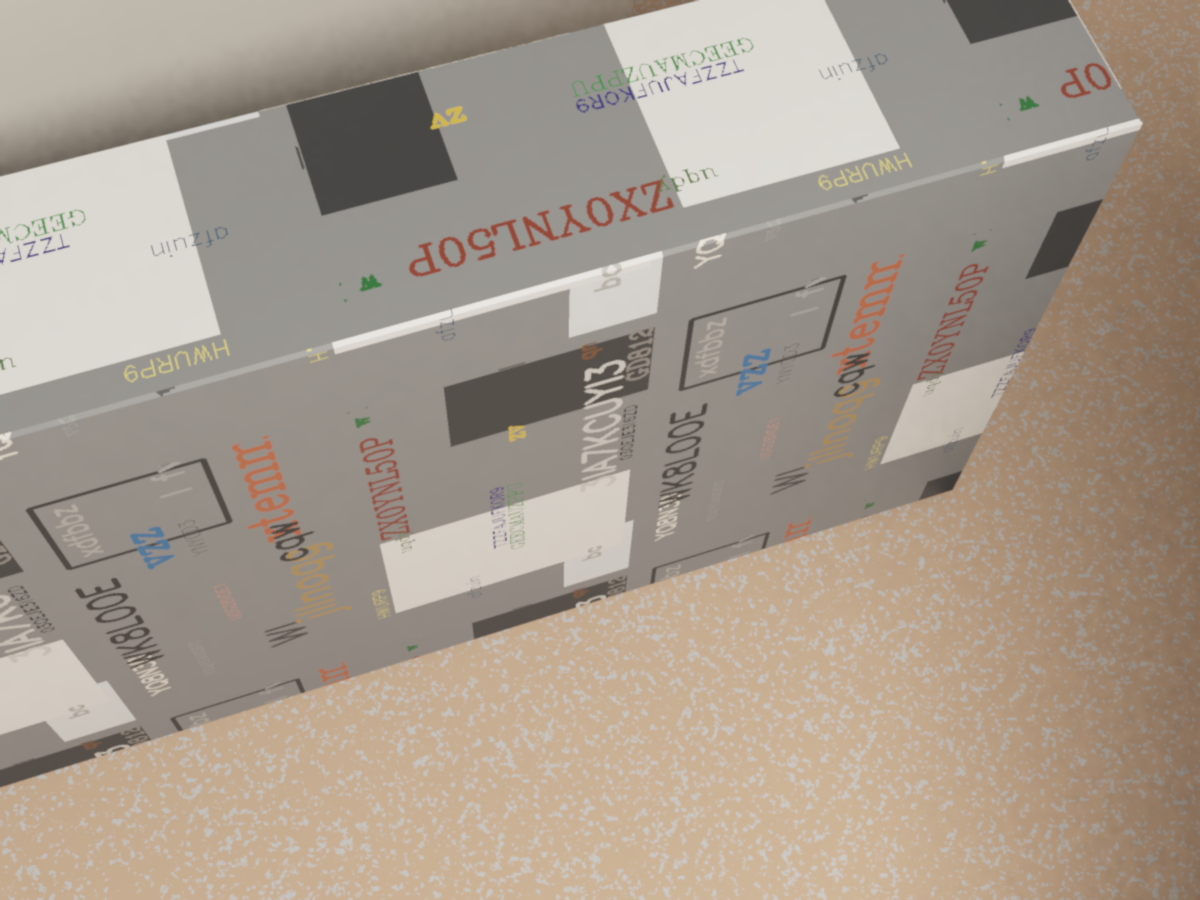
**Looking at this photo, what's the depth of pixel x=336, y=317 in centimetres? Reply in plain English.**
In this image, the depth of pixel x=336, y=317 is roughly 30.6 centimetres.

**Which is the far one, pixel x=185, y=280 or pixel x=403, y=473? Reply in plain English.**
Out of pixel x=185, y=280 and pixel x=403, y=473, the one further from the camera is pixel x=403, y=473.

**closest to cam between pixel x=1037, y=306 and pixel x=731, y=630? Reply in plain English.**
From the camera's viewpoint, the closer of pixel x=1037, y=306 and pixel x=731, y=630 is pixel x=1037, y=306.

**Is pixel x=838, y=6 nearer to the point the photo was taken from than pixel x=310, y=656?**
yep

**Give the 3D distance separating pixel x=838, y=6 and pixel x=185, y=280. Report lengths in centimetres. Reply in plain English.**
From pixel x=838, y=6 to pixel x=185, y=280 it is 14.2 centimetres.

**Give me the direct distance from pixel x=731, y=630 to pixel x=336, y=317. Report lengths in centimetres. Reply in plain English.**
The real-world distance between pixel x=731, y=630 and pixel x=336, y=317 is approximately 19.7 centimetres.

**Say how far pixel x=403, y=473 is from pixel x=310, y=656. Report lengths in centimetres. Reply in plain English.**
Taking depth into account, pixel x=403, y=473 and pixel x=310, y=656 are 9.6 centimetres apart.

